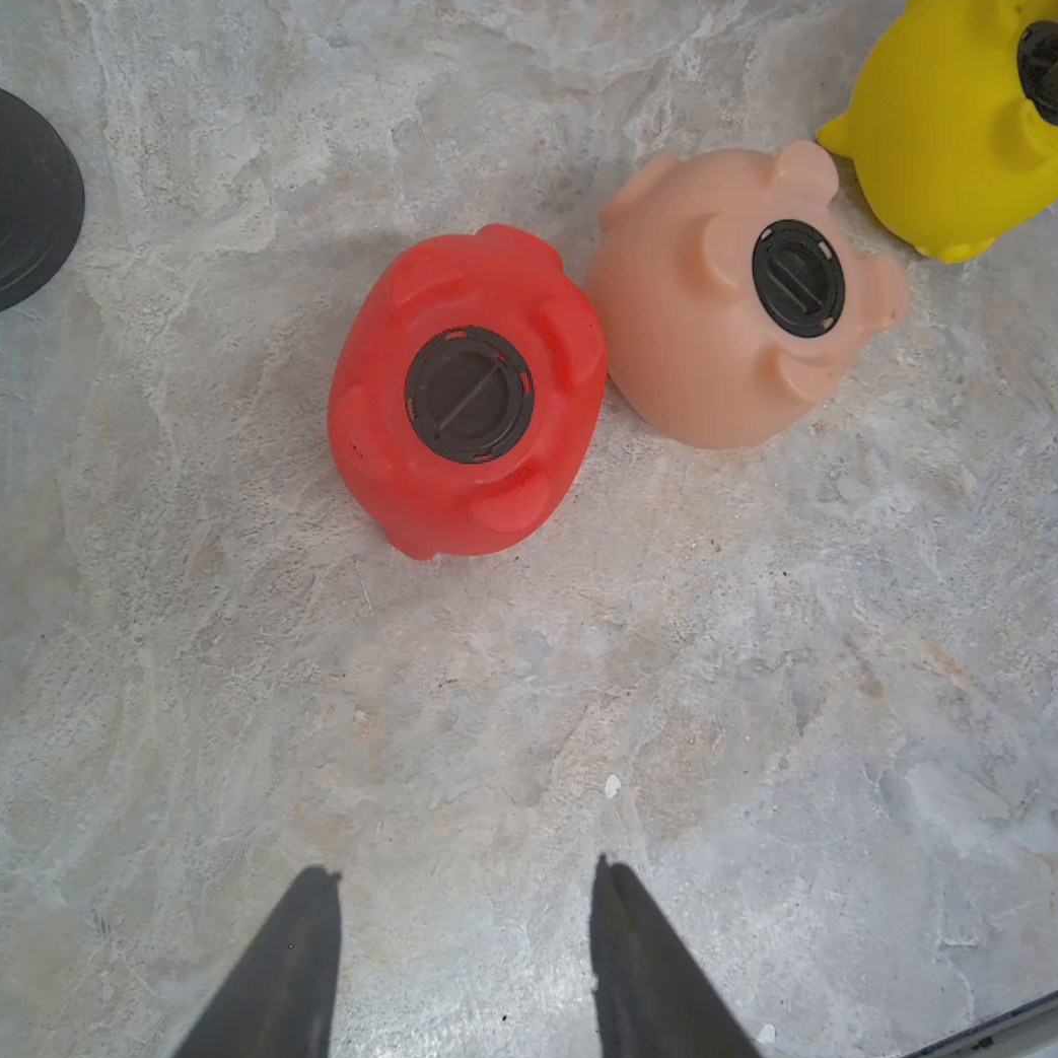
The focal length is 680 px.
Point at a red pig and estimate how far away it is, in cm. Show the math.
Location: (475, 520)
Endpoints: (344, 345), (589, 443)
Size in pixels = √((589 − 344)² + (443 − 345)²) = 264 px
Real size ≈ 9.4 cm
Distance from the camera = focal length × real size ÷ size in pixels = 680 × 9.4 ÷ 264 = 24.2 cm
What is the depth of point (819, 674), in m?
0.32
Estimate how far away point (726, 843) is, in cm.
29.3
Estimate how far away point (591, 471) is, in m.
0.32
